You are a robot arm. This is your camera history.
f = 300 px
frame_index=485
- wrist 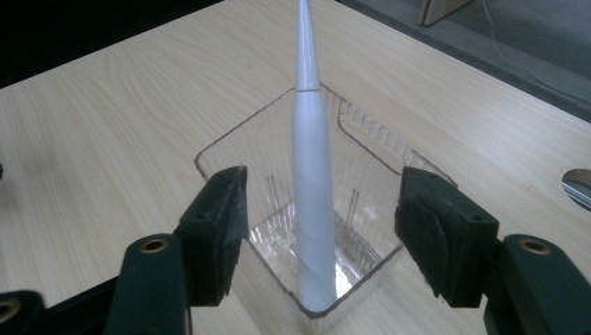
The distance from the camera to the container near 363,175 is 194 millimetres.
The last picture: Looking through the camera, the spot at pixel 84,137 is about 322 millimetres away.
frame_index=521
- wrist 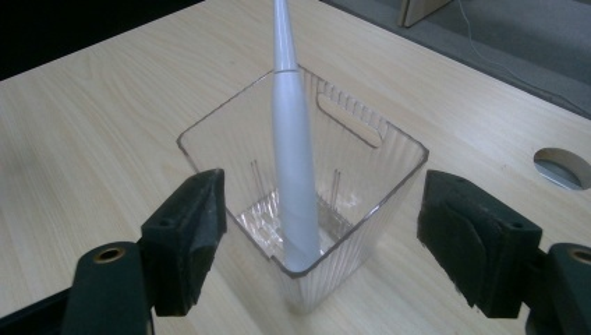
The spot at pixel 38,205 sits 270 millimetres from the camera.
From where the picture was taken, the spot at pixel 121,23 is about 494 millimetres away.
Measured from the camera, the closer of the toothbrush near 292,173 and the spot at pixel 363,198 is the toothbrush near 292,173.
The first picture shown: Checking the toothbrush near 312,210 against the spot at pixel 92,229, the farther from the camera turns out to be the spot at pixel 92,229.
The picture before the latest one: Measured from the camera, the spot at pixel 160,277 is 56 millimetres away.
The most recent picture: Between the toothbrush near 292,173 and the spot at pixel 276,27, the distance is 88 millimetres.
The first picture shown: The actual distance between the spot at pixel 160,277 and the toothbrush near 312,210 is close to 125 millimetres.
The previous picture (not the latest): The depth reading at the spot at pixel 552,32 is 1477 millimetres.
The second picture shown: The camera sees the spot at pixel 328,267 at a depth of 141 millimetres.
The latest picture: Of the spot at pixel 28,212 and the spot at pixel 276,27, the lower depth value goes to the spot at pixel 276,27.
